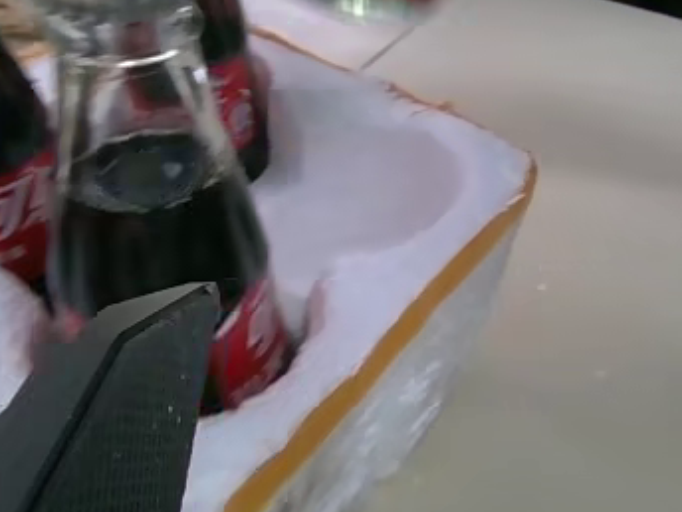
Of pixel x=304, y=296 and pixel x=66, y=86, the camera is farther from pixel x=304, y=296.
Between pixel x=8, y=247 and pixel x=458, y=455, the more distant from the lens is pixel x=458, y=455.
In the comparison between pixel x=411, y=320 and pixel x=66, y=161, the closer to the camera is pixel x=66, y=161.
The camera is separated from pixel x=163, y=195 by 16.1 centimetres.
